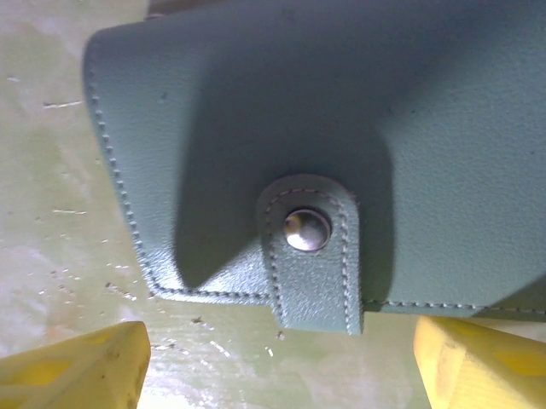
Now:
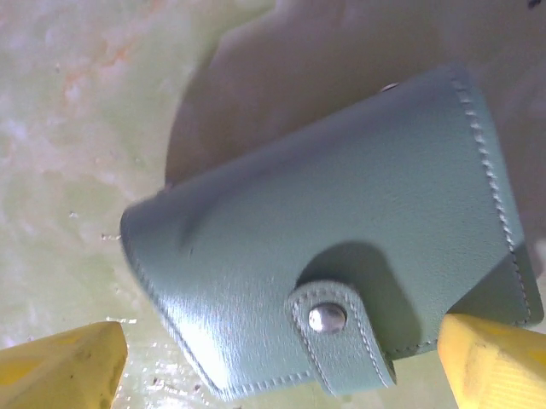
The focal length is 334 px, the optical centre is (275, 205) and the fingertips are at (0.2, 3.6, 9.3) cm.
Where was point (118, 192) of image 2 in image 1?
[61, 45]
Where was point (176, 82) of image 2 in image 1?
out of view
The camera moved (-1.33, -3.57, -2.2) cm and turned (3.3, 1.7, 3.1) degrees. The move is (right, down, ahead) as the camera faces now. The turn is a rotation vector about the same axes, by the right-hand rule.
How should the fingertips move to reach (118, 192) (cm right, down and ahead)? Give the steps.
Match in image 1: (61, 45)
Lens distortion: small
Without the rotation = (61, 45) rotated by (-3.3, -1.7, -3.1) degrees = (44, 77)
Shift in y = 77 - 192 = -115 px
Pixels from centre = 77 - 205 = -128 px
Depth = (focal length × move down - pixels from centre × move ahead) / shift = (334 × (-3.57) - (-128) × (-2.2)) / (-115) = (-1192.38 - 281.6) / (-115) = -1473.98 / (-115) = 12.8 cm
Right of the camera = (x - centre x) × depth / focal length = (118 - 275) × 12.8 / 334 = -6.0 cm
Down from the camera = (y - centre y) × depth / focal length = (192 - 205) × 12.8 / 334 = -0.5 cm
From the fingertips = (right, down, depth) - fingertips = (-6.0, -0.5, 12.8) - (0.2, 3.6, 9.3) = (-6.2, -4.1, 3.5) cm
Between the fingers? no
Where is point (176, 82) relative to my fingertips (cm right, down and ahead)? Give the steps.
Match in image 1: out of view, so can't triangulate
Depth by eye ≈ 11.0 cm
Right of the camera = (x - centre x) × depth / focal length = (176 - 275) × 11.0 / 334 = -3.3 cm
Down from the camera = (y - centre y) × depth / focal length = (82 - 205) × 11.0 / 334 = -4.1 cm
From the fingertips = (right, down, depth) - fingertips = (-3.3, -4.1, 11.0) - (0.2, 3.6, 9.3) = (-3.5, -7.7, 1.7) cm
Between the fingers? no
